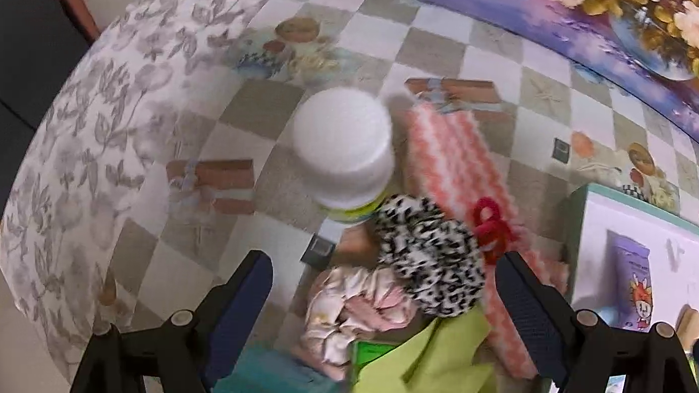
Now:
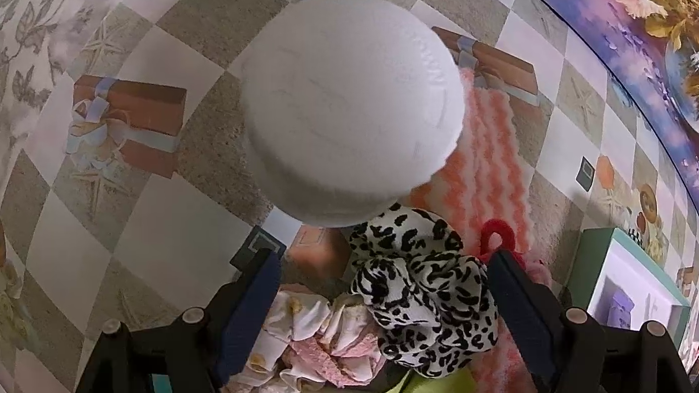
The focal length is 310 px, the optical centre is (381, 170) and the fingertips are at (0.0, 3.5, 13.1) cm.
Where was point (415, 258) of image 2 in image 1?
[413, 223]
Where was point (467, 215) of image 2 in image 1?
[455, 199]
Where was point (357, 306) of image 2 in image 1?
[386, 268]
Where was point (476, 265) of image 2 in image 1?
[454, 223]
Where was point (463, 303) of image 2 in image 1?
[451, 248]
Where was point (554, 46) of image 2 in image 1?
[511, 58]
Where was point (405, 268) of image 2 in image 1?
[406, 229]
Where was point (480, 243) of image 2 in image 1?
[473, 218]
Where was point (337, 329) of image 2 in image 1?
[374, 286]
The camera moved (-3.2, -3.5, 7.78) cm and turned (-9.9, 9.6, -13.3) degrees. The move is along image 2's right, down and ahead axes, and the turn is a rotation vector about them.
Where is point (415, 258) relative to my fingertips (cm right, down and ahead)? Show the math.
Same point in image 1: (413, 223)
Lens distortion: small
Without the rotation = (413, 223) rotated by (9.9, -9.6, 13.3) degrees = (354, 169)
Shift in y = 169 - 258 = -89 px
Pixels from centre = 169 - 170 = -1 px
Depth = (focal length * move down - pixels from centre * move ahead) / shift = (310 * (-3.5) - (-1) * 7.78) / (-89) = (-1085 - (-7.78)) / (-89) = -1077.22 / (-89) = 12.1 cm
Right of the camera = (x - centre x) * depth / focal length = (415 - 381) * 12.1 / 310 = 1.3 cm
Down from the camera = (y - centre y) * depth / focal length = (258 - 170) * 12.1 / 310 = 3.4 cm
Offset = (right, down, depth) - fingertips = (1.3, 3.4, 12.1) - (0.0, 3.5, 13.1) = (1.3, -0.1, -1.0) cm
Would the fingertips close on that exact spot? yes
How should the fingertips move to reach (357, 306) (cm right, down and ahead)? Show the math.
Same point in image 1: (386, 268)
Lens distortion: small
Without the rotation = (386, 268) rotated by (9.9, -9.6, 13.3) degrees = (319, 206)
Shift in y = 206 - 306 = -100 px
Pixels from centre = 206 - 170 = 36 px
Depth = (focal length * move down - pixels from centre * move ahead) / shift = (310 * (-3.5) - 36 * 7.78) / (-100) = (-1085 - 280.08) / (-100) = -1365.08 / (-100) = 13.7 cm
Right of the camera ≈ -1.2 cm
Down from the camera ≈ 6.4 cm
Offset = (right, down, depth) - fingertips = (-1.2, 6.4, 13.7) - (0.0, 3.5, 13.1) = (-1.2, 2.9, 0.6) cm
Would the fingertips close on that exact spot? no
